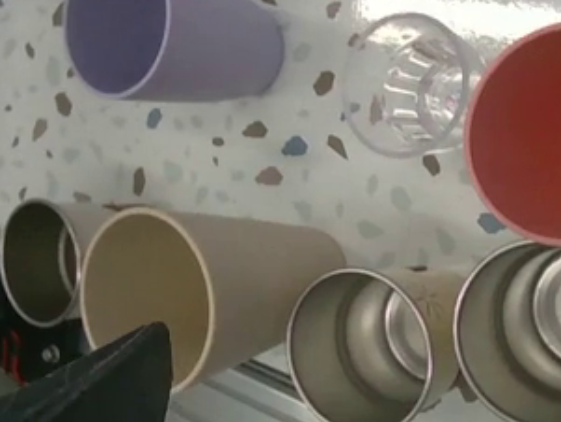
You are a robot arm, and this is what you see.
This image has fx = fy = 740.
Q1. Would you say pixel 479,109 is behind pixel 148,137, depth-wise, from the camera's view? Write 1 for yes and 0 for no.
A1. 0

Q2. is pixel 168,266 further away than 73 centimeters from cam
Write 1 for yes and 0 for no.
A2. 0

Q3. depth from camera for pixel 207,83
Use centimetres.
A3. 40.7 centimeters.

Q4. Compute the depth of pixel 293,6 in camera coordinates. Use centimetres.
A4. 44.8 centimeters.

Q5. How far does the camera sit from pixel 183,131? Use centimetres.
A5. 50.6 centimeters.

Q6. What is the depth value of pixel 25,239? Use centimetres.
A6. 49.5 centimeters.

